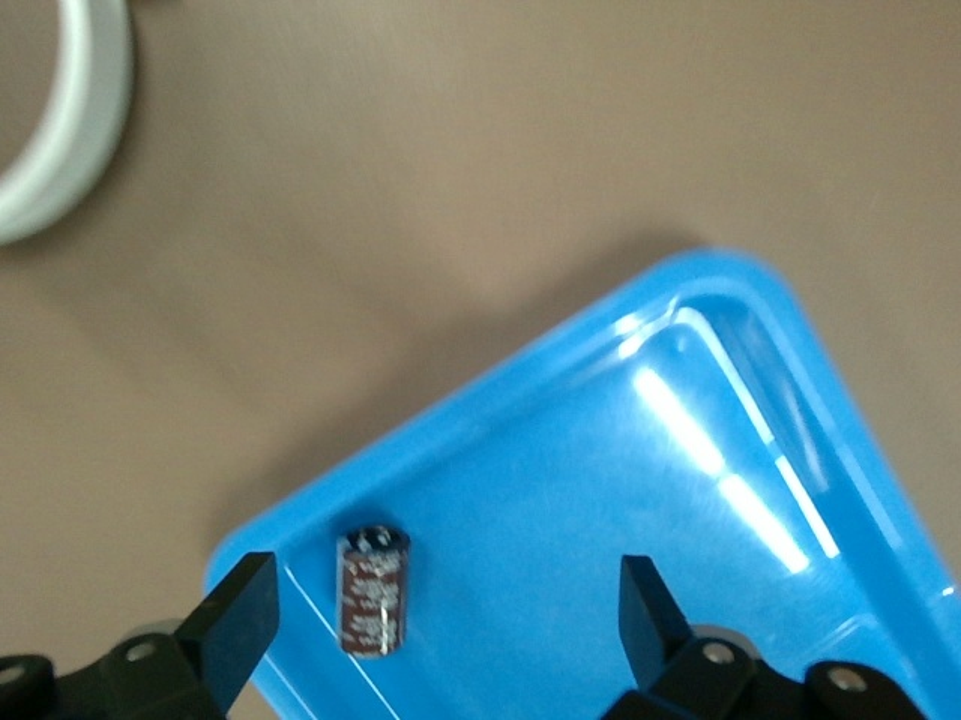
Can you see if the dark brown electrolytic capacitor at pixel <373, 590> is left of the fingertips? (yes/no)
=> Yes.
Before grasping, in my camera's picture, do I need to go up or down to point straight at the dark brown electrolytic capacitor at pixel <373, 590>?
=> down
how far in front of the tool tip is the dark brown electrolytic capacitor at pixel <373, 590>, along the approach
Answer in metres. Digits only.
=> 0.064
